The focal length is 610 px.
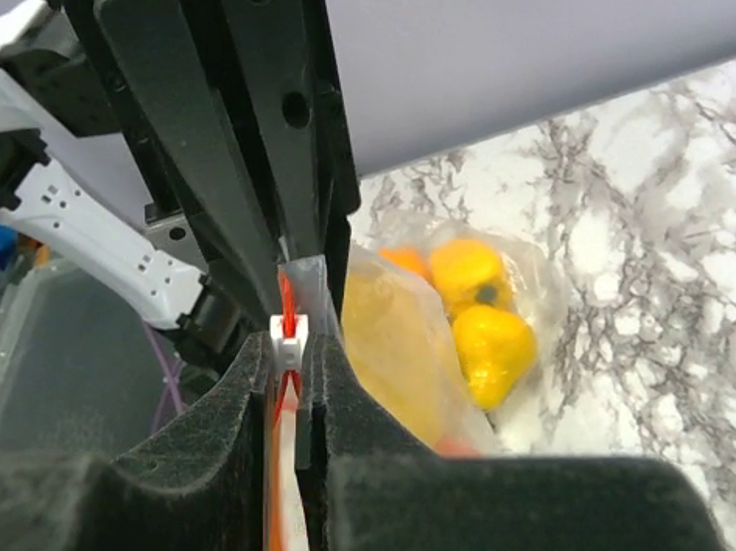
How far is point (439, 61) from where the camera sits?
72.3 centimetres

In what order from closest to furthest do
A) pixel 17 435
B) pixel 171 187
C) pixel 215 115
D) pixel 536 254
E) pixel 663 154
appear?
1. pixel 215 115
2. pixel 171 187
3. pixel 536 254
4. pixel 663 154
5. pixel 17 435

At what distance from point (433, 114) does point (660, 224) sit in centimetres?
30.7

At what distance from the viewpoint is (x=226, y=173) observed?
0.163 m

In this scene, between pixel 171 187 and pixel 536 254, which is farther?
pixel 536 254

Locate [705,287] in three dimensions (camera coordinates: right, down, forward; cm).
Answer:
(29.8, 1.0, 56.2)

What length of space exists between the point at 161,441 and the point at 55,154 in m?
0.874

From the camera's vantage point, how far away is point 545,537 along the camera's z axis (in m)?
0.033

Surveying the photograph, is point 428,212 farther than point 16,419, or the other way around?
point 16,419

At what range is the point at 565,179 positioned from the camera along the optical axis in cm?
68.9

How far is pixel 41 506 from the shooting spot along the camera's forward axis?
0.031 m

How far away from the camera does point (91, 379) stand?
0.818m

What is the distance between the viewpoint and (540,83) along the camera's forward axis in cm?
75.0

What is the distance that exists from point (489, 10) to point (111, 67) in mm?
593

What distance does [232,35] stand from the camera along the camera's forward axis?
0.155m

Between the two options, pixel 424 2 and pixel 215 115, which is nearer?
pixel 215 115

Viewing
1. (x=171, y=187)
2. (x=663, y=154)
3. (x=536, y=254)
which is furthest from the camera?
(x=663, y=154)

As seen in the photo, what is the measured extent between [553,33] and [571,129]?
0.362 feet

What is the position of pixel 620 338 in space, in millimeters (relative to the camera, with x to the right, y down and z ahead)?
(226, 56, 568)

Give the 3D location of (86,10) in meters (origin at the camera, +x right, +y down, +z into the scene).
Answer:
(-0.074, -0.070, 0.154)

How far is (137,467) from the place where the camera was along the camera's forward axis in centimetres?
7.0

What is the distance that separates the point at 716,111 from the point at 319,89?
612mm

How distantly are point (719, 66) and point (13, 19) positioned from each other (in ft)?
2.281
